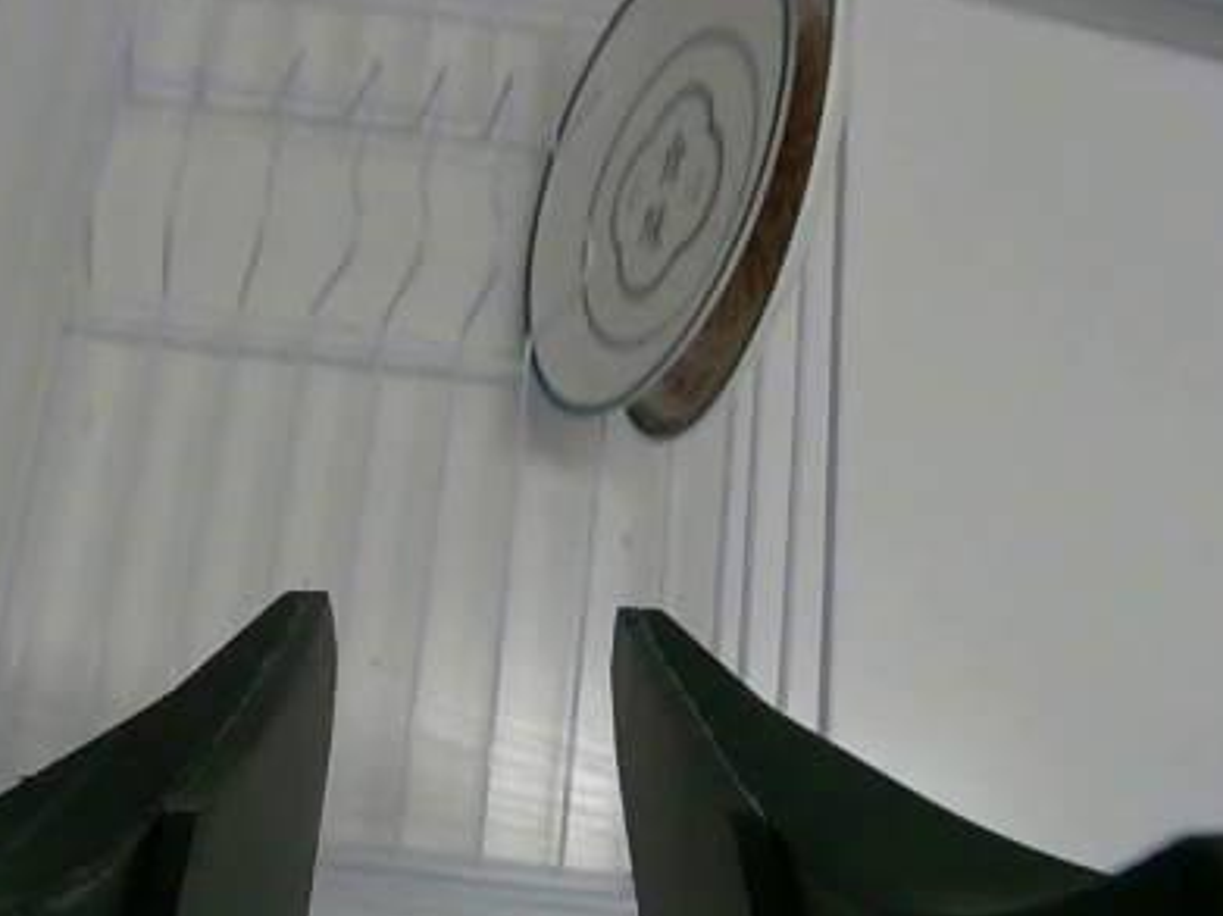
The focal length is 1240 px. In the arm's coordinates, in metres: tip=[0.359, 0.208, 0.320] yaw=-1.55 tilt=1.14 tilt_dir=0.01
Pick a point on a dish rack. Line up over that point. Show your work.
Dish rack: at (245, 564)
Where the gripper would land: (447, 762)
Offset right in the picture ≈ -0.080 m
Offset up in the picture ≈ 0.077 m
Picture right, in the arm's axes = (cos(yaw), sin(yaw)) = (cos(-1.55), sin(-1.55)) = (0.021, -1.000)
Picture up, in the arm's axes = (-sin(yaw), cos(yaw)) = (1.000, 0.021)
Move = offset right × picture right + offset up × picture up = -0.080 × (0.021, -1.000) + 0.077 × (1.000, 0.021) = (0.075, 0.082) m
New position = tip + move = (0.359, 0.208) + (0.075, 0.082) = (0.434, 0.290) m
Distance to move = √(0.075² + 0.082²) = 0.111 m
Lined up to begin with (within 0.02 m)? 0.111 ≥ 0.02, so no
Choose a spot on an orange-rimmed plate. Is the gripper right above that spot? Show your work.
Orange-rimmed plate: at (811, 20)
Where the gripper would land: (447, 762)
Offset right in the picture ≈ 0.106 m
Offset up in the picture ≈ 0.207 m
Picture right, in the arm's axes = (cos(yaw), sin(yaw)) = (cos(-1.55), sin(-1.55)) = (0.021, -1.000)
Picture up, in the arm's axes = (-sin(yaw), cos(yaw)) = (1.000, 0.021)
Move = offset right × picture right + offset up × picture up = 0.106 × (0.021, -1.000) + 0.207 × (1.000, 0.021) = (0.209, -0.102) m
New position = tip + move = (0.359, 0.208) + (0.209, -0.102) = (0.568, 0.106) m
Distance to move = √(0.209² + (-0.102)²) = 0.233 m
Lined up (within 0.02 m)? 0.233 ≥ 0.02, so no
